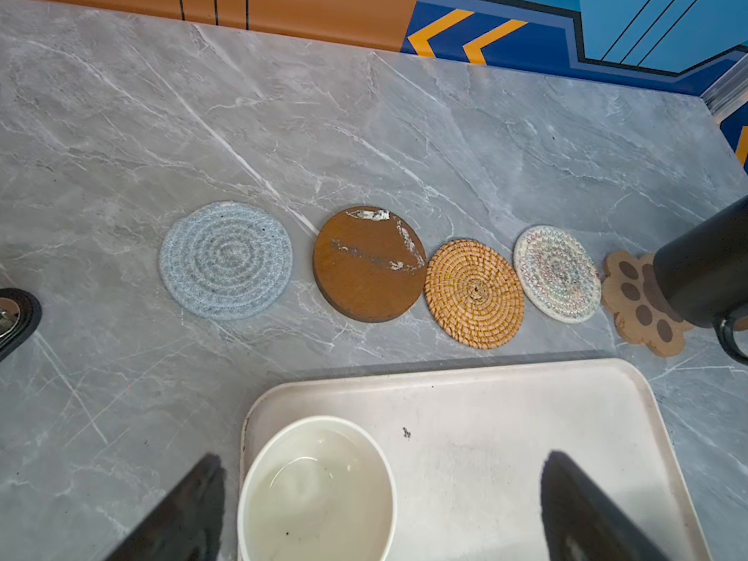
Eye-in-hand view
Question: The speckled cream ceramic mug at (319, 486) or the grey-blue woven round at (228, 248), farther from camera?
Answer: The grey-blue woven round.

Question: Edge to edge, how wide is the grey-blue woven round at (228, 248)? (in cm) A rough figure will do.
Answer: Around 11cm.

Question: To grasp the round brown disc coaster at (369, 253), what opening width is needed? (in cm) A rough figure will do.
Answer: Around 11cm.

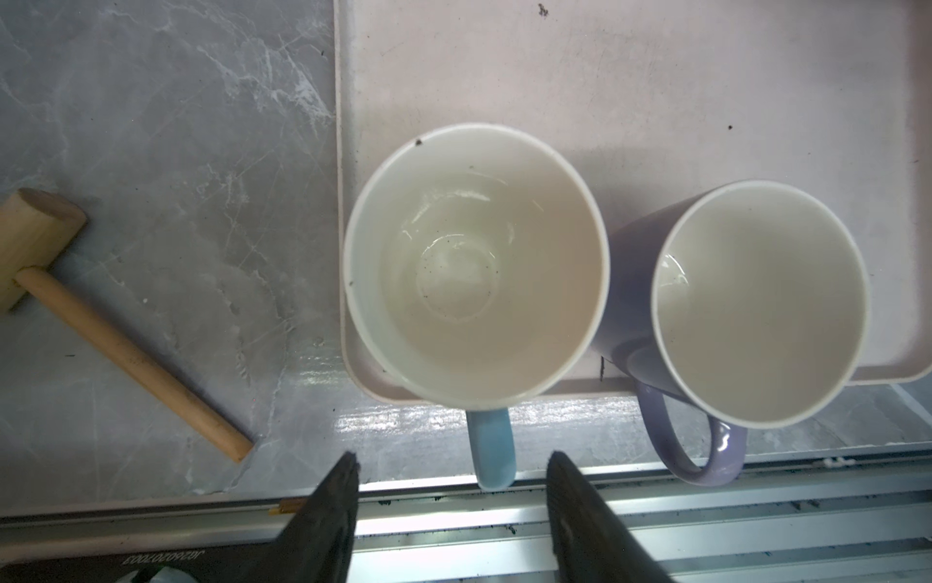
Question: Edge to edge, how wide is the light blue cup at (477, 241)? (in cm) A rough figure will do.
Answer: Around 8cm.

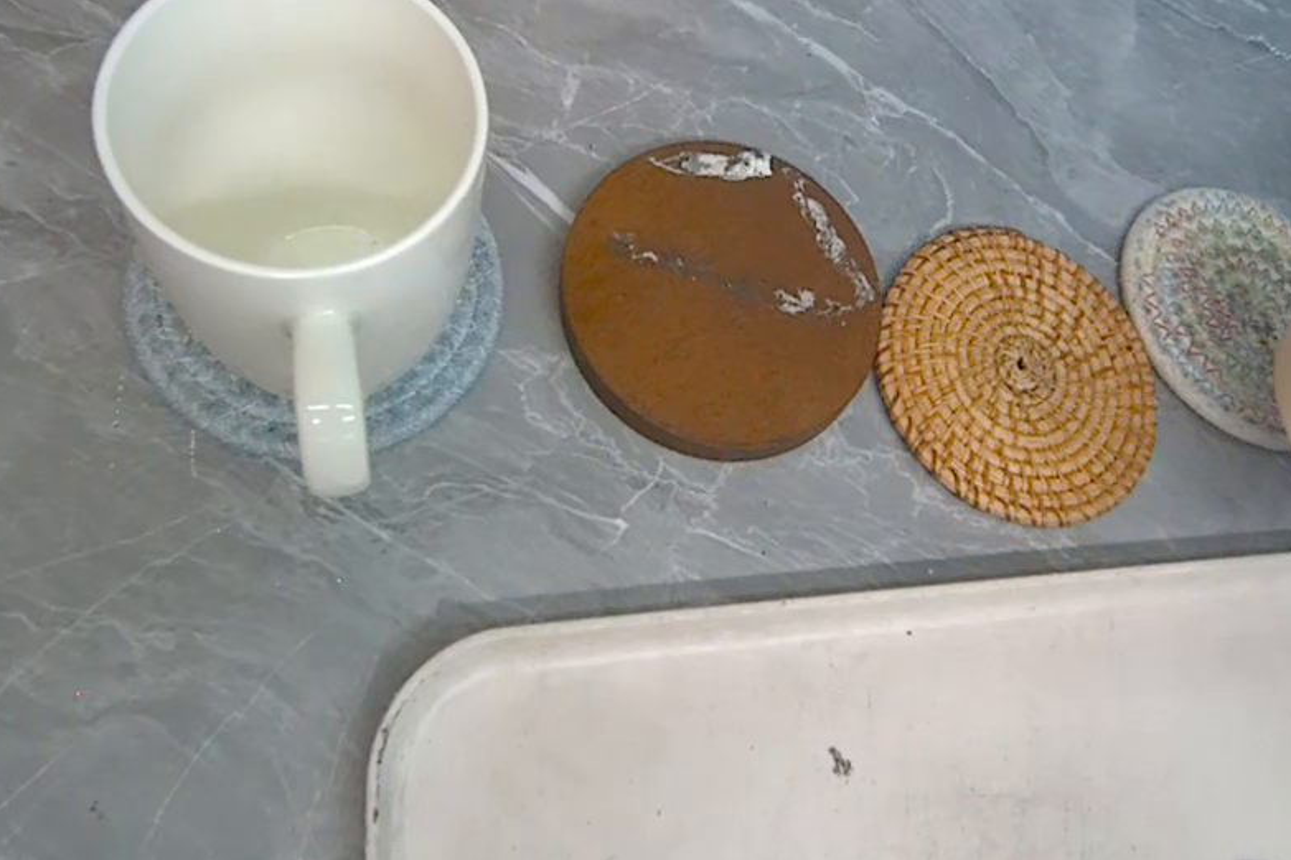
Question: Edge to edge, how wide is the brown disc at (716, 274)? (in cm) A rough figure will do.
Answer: Around 11cm.

